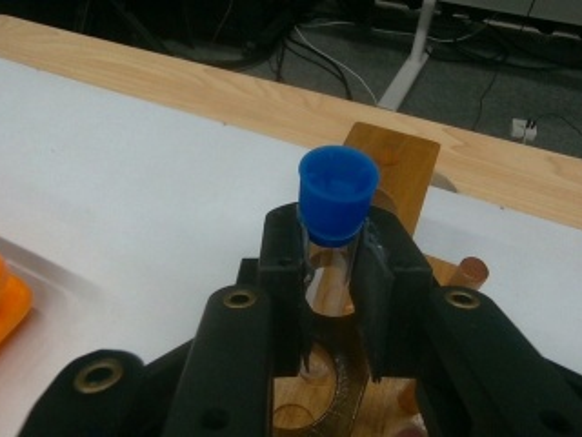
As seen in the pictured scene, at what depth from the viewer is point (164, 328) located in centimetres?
19.5

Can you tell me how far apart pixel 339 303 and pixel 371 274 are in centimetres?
1.4

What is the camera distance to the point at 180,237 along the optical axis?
231 millimetres

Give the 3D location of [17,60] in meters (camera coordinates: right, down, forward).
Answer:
(-0.283, -0.163, 0.404)

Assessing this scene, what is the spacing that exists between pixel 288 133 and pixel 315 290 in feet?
0.824

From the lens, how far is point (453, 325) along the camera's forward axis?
0.205ft

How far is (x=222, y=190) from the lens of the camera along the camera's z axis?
0.837 ft

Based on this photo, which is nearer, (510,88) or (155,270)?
(155,270)

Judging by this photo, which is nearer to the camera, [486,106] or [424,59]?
[486,106]

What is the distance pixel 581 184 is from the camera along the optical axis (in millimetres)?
285

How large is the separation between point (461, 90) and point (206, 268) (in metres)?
1.472

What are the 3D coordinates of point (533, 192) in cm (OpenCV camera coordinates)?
(17.2, -1.9, 28.0)

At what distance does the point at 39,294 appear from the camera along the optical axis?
0.207 metres

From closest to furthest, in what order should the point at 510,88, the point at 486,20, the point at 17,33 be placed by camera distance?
the point at 17,33, the point at 510,88, the point at 486,20

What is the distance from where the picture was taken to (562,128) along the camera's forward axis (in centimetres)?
129.9

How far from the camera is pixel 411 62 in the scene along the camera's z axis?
1.491 meters

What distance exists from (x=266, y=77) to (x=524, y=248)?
1424 millimetres

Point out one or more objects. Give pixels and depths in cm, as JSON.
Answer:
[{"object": "blue cap", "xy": [339, 193], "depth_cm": 7.2}, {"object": "wooden rack", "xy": [390, 155], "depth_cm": 14.8}]
